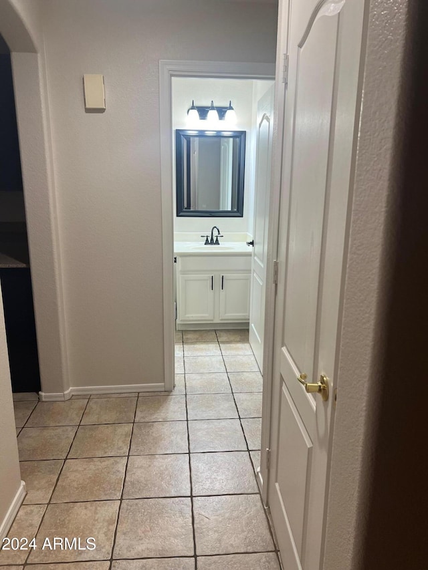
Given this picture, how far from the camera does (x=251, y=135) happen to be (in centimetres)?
431

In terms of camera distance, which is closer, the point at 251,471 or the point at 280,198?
the point at 280,198

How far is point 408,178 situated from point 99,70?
2407 mm

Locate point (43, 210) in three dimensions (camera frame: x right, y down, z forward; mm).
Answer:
(-1056, -463, 2611)

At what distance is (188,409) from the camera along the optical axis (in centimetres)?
282

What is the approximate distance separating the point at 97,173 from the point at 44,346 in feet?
3.91

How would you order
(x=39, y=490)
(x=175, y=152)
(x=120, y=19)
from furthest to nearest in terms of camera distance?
(x=175, y=152) → (x=120, y=19) → (x=39, y=490)

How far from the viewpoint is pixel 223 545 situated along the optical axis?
1.75 m

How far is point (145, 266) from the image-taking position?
2.85 m

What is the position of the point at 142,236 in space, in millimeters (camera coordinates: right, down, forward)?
(-472, -319, 2801)

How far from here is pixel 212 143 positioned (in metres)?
4.31

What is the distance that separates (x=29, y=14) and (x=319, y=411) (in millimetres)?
2432

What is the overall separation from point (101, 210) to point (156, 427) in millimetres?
1419

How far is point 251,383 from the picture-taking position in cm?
319

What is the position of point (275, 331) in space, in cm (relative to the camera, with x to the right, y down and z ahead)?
(26, 20, 178)

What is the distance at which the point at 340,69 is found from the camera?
1009 millimetres

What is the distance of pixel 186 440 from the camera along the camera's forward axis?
97.7 inches

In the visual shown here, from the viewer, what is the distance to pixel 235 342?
13.2ft

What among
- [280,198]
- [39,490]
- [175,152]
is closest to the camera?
[280,198]

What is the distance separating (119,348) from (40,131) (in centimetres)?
148

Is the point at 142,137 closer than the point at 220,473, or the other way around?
the point at 220,473

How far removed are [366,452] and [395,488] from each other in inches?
3.5

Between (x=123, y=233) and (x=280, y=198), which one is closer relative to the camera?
(x=280, y=198)
